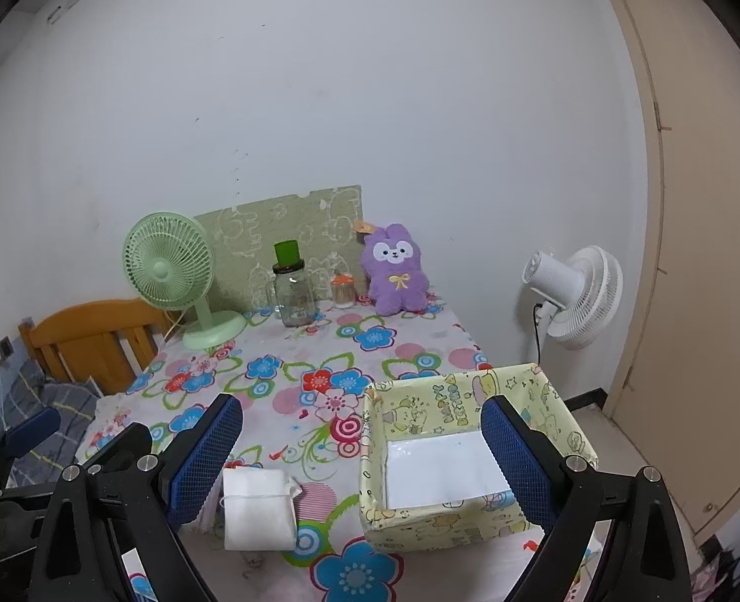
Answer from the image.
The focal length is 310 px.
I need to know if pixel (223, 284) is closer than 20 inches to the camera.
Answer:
No
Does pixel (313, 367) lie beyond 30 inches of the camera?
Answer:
No
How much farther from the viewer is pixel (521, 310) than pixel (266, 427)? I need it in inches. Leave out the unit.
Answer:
19.4
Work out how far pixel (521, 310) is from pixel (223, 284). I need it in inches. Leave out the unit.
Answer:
34.7
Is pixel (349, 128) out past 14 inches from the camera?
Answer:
Yes
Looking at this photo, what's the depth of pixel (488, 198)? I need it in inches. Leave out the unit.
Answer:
29.5
